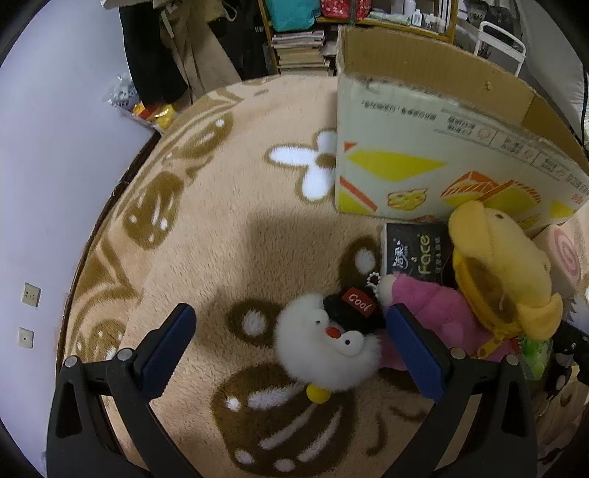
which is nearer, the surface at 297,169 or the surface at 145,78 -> The surface at 297,169
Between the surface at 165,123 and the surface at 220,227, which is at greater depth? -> The surface at 165,123
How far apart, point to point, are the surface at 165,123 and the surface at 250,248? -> 157.5 cm
